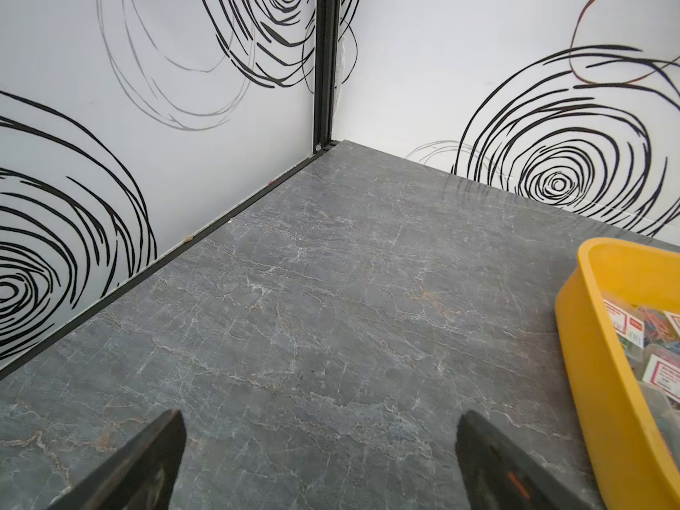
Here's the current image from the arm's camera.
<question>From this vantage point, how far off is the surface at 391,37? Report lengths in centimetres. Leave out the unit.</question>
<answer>50.7</answer>
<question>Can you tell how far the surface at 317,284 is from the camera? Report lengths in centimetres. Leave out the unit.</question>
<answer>31.2</answer>
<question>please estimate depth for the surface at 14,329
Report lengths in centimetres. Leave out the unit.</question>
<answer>25.9</answer>
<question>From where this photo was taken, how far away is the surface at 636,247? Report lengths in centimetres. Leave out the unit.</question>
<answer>28.8</answer>
